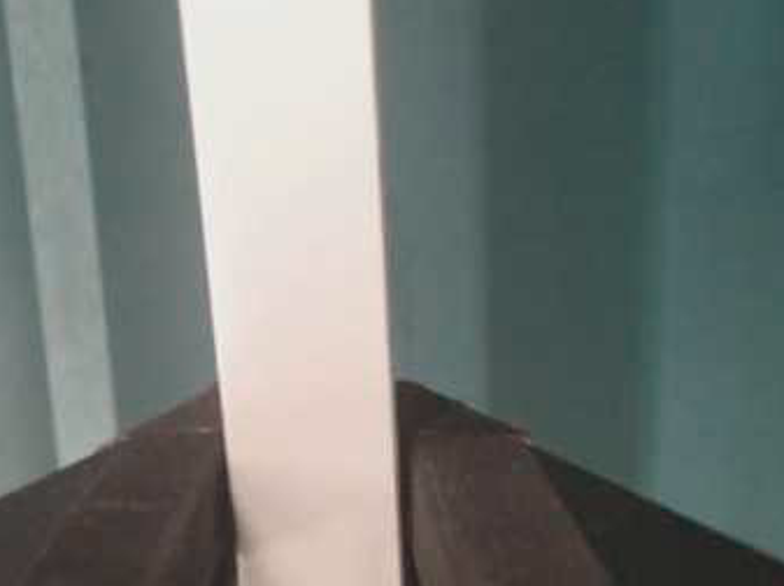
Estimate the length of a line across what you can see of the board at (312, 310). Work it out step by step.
Actual size: about 1.4 cm
Endpoints: (212, 316), (386, 306)
Apparent size = sqrt((386 - 212)^2 + (316 - 306)^2) = 174 px
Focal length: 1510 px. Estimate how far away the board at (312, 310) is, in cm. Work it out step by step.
Depth = focal length * actual size / apparent size = 1510 * 1.4 / 174 = 12.1 cm
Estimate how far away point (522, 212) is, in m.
0.273
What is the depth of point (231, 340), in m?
0.124
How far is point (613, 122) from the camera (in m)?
0.266
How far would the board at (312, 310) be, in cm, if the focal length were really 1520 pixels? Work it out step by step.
Depth = focal length * actual size / apparent size = 1520 * 1.4 / 174 = 12.2 cm
